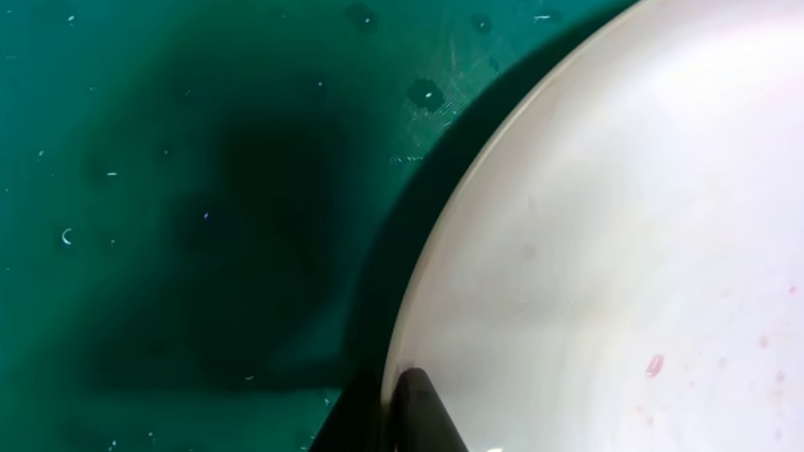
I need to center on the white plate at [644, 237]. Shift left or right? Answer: Right
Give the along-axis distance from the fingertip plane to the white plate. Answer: About 0.018 meters
